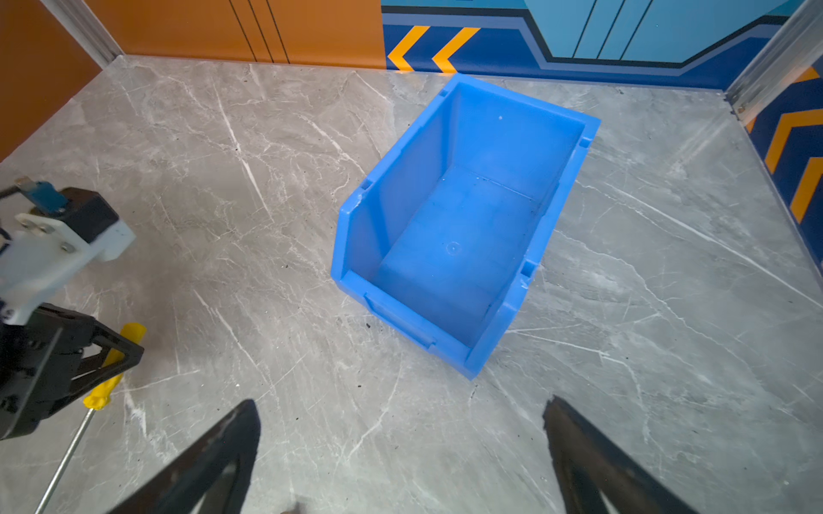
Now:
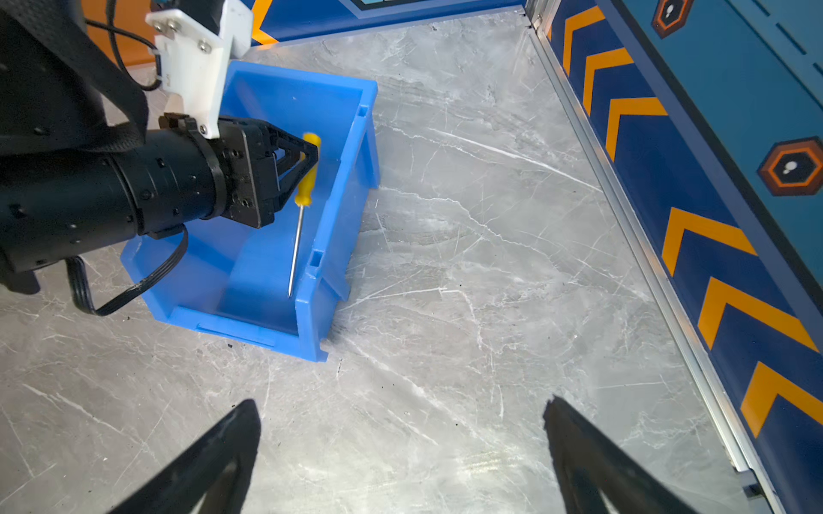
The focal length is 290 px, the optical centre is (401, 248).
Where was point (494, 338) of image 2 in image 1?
[666, 437]
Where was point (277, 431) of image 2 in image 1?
[396, 433]
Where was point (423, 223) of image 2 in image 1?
[588, 275]
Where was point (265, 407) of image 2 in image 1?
[389, 401]
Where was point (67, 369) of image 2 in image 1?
[228, 290]
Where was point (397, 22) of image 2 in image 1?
[578, 79]
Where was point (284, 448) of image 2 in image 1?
[401, 454]
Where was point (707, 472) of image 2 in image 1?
out of view
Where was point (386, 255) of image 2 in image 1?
[541, 294]
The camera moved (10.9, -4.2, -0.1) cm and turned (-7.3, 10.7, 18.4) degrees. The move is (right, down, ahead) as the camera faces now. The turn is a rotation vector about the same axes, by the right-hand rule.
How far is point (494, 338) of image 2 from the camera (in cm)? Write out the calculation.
In image 1: (666, 437)
Lens distortion: small, but non-square pixels can throw off triangulation
Depth by eye ≈ 30.0 cm
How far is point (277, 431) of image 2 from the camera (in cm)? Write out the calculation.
In image 1: (396, 433)
Lens distortion: small, but non-square pixels can throw off triangulation
Depth by eye ≈ 27.6 cm
